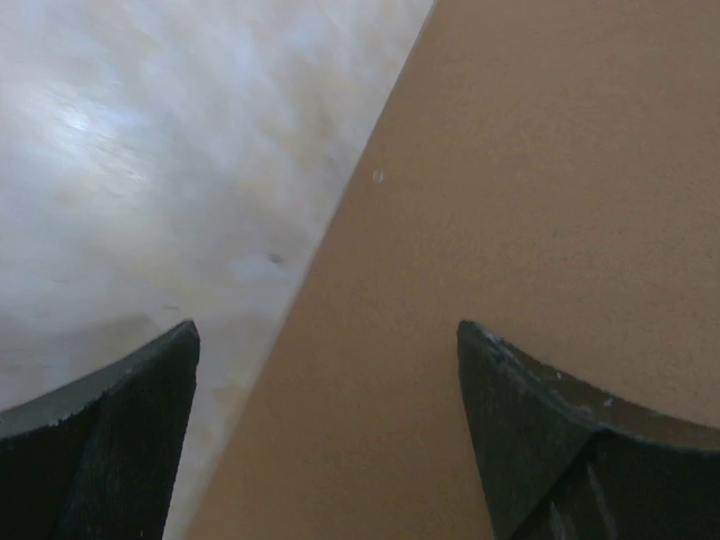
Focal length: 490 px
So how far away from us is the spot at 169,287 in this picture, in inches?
Approx. 6.1 inches.
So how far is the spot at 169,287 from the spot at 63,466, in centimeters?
Approx. 9.2 centimeters.
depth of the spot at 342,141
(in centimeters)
Approx. 20.1 centimeters.
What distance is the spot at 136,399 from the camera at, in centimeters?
Approx. 9.6 centimeters.
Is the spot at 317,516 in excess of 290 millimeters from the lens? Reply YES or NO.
NO.
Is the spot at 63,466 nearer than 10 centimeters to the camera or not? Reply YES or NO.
YES.
